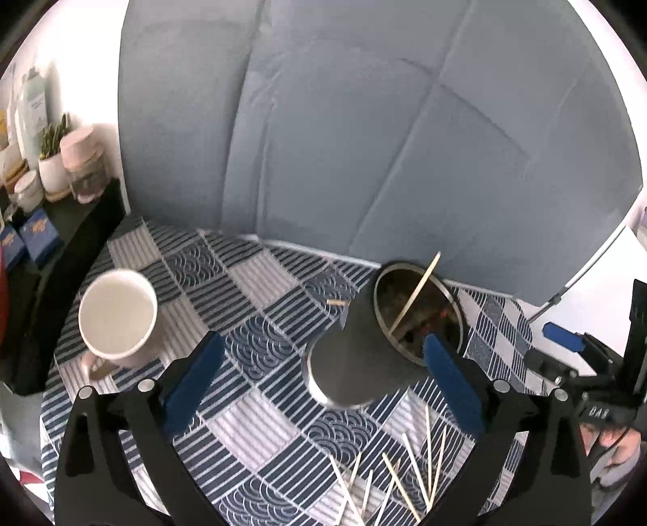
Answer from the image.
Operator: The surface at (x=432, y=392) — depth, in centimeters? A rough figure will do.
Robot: 32
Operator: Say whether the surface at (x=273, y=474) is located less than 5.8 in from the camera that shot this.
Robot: Nope
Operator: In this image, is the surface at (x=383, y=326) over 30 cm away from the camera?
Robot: Nope
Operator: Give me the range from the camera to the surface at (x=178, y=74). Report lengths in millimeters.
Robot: 185
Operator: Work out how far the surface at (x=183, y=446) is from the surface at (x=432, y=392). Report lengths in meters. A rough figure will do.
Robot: 0.34
